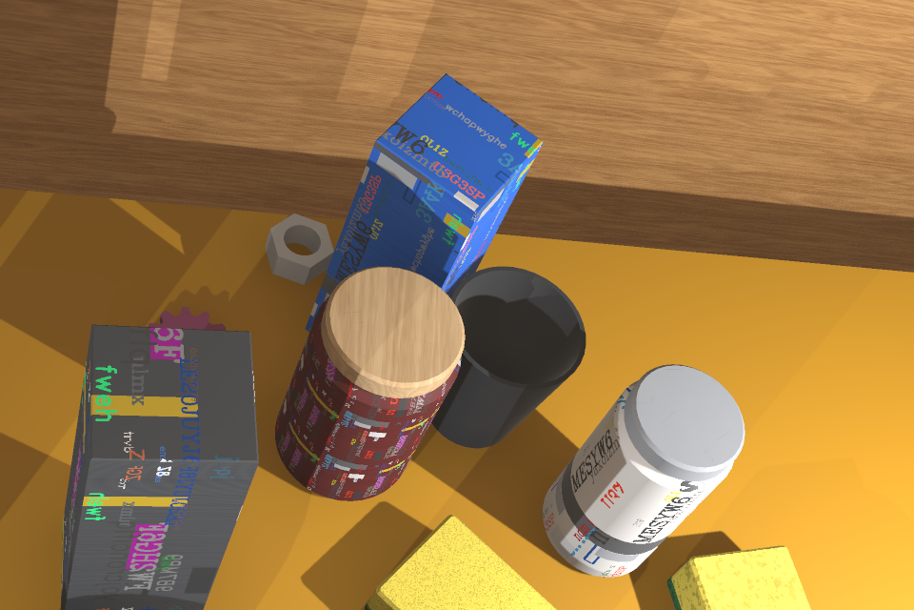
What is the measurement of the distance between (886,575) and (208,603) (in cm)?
45.2

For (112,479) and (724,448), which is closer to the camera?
(112,479)

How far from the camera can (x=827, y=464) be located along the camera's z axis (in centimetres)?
96.3

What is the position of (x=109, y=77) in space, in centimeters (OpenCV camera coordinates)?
(-26.4, -17.3, 105.4)

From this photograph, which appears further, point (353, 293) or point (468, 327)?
point (468, 327)

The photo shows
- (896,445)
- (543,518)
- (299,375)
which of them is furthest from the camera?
(896,445)

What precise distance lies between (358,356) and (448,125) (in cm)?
14.1

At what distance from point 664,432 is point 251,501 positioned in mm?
248

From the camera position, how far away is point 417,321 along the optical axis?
0.756 meters

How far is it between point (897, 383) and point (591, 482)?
0.338 meters

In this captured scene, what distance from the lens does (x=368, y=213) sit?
79.0 centimetres

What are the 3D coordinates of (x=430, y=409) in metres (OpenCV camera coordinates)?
(-0.014, 0.058, 0.764)

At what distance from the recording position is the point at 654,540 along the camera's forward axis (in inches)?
32.18

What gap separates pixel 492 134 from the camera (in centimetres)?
77.6

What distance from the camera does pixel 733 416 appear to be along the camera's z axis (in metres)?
0.774

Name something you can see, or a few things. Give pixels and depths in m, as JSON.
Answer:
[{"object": "nut", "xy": [305, 236], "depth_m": 0.929}, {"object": "jar", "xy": [643, 470], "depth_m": 0.759}]

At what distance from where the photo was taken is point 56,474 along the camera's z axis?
2.607ft

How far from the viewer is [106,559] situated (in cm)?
66.6
